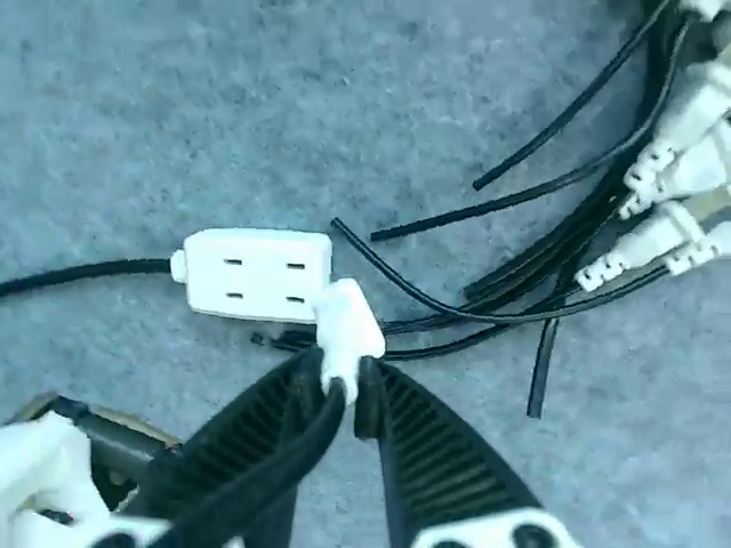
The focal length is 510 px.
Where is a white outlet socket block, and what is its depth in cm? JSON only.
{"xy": [257, 273], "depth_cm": 17.7}
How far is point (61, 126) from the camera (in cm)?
18.9
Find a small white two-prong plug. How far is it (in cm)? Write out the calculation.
Pixel: (345, 329)
Opposite edges: (318, 345), (384, 338)
Size in the image = sqrt((384 - 318)^2 + (345 - 338)^2) = 66 px
True size ≈ 1.8 cm
Depth = focal length * true size / size in the image = 510 * 1.8 / 66 = 13.9 cm
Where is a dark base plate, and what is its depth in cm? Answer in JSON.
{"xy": [123, 443], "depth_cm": 20.5}
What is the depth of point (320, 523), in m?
0.220
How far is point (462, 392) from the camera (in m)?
0.198
